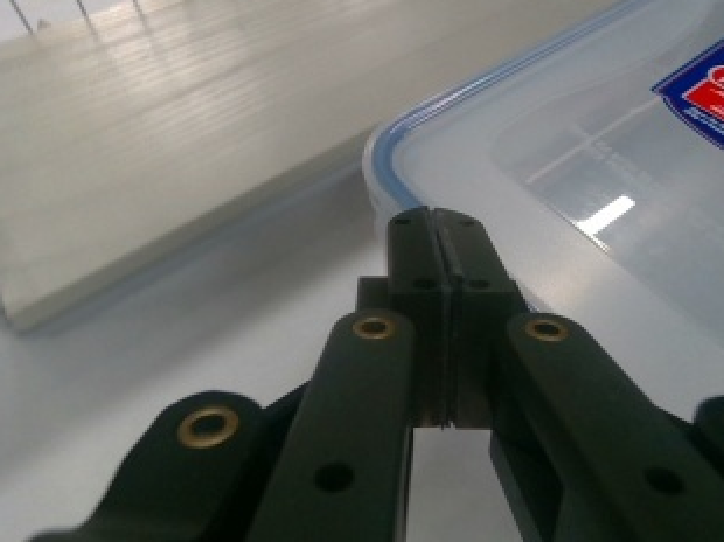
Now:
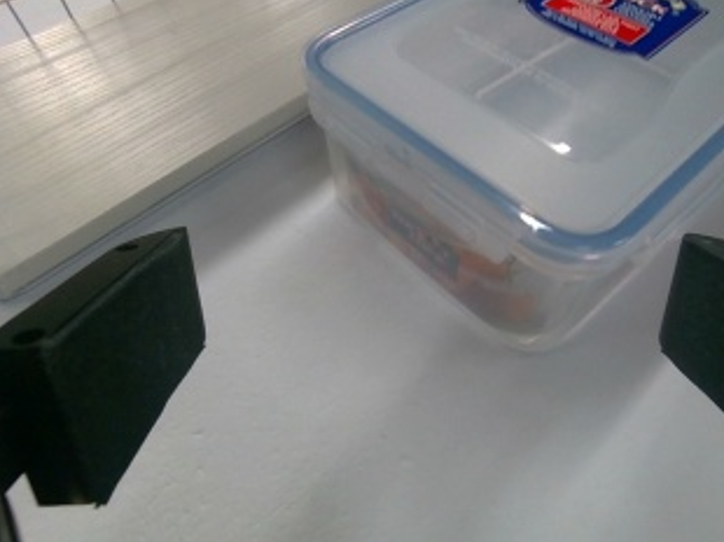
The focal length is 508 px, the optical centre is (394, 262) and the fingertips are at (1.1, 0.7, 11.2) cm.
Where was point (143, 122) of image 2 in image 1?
[197, 136]
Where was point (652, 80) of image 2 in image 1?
out of view
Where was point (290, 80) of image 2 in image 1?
[362, 109]
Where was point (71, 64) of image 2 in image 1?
[126, 54]
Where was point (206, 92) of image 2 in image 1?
[270, 107]
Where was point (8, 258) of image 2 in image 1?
[29, 289]
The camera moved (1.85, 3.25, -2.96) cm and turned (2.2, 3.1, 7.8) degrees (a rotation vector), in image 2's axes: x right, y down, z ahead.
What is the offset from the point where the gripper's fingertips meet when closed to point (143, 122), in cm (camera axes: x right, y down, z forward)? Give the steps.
Match in image 1: (197, 136)
Lens distortion: small
Without the rotation = (197, 136) rotated by (-2.2, -3.1, -7.8) degrees = (152, 184)
Parallax in y = 184 - 122 = 62 px
Pixels from centre = 184 - 262 = -78 px
Depth = (focal length × move down - pixels from centre × move ahead) / parallax = (508 × 3.25 - (-78) × (-2.96)) / 62 = (1651 - 230.88) / 62 = 1420.12 / 62 = 22.9 cm
Right of the camera = (x - centre x) × depth / focal length = (143 - 394) × 22.9 / 508 = -11.3 cm
Down from the camera = (y - centre y) × depth / focal length = (122 - 262) × 22.9 / 508 = -6.3 cm
From the fingertips = (right, down, depth) - fingertips = (-11.3, -6.3, 22.9) - (1.1, 0.7, 11.2) = (-12.4, -7.0, 11.7) cm
Between the fingers? no
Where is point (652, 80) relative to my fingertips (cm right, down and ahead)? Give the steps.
Match in image 1: out of view, so can't triangulate
Depth ≈ 15.2 cm
Right of the camera = (x - centre x) × depth / focal length = (652 - 394) × 15.2 / 508 = 7.7 cm
Down from the camera = (y - centre y) × depth / focal length = (80 - 262) × 15.2 / 508 = -5.4 cm
From the fingertips = (right, down, depth) - fingertips = (7.7, -5.4, 15.2) - (1.1, 0.7, 11.2) = (6.6, -6.1, 4.0) cm
Between the fingers? no
